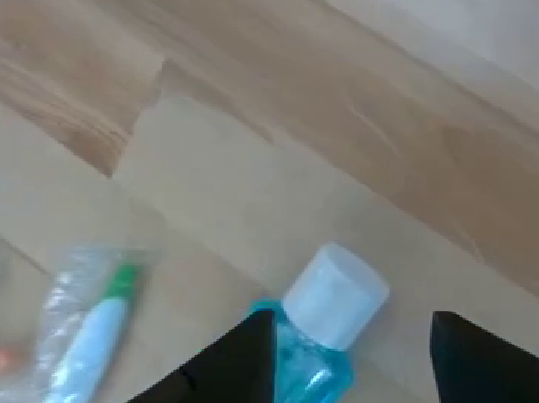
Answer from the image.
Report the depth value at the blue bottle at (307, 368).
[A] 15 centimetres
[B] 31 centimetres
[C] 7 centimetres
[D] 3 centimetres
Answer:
A
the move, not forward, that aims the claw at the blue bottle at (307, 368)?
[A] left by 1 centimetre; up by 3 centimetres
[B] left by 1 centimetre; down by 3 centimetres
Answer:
B
